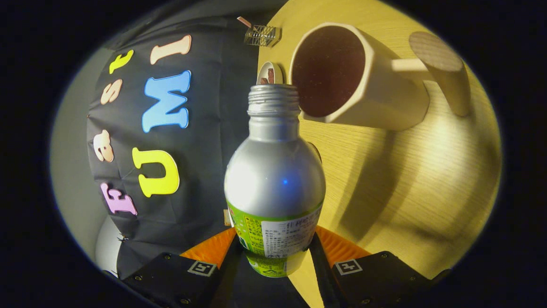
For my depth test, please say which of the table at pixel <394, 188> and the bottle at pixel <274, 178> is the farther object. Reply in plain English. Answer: My answer is the table.
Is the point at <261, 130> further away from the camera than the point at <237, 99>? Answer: No
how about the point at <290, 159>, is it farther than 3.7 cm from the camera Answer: Yes
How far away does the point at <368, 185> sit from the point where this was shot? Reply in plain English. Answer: Around 18.3 cm.
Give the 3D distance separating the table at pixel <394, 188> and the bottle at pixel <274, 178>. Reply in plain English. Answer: Best guess: 16.2 cm.
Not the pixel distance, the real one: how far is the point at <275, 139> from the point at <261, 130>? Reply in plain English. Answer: Just about 0.9 cm.
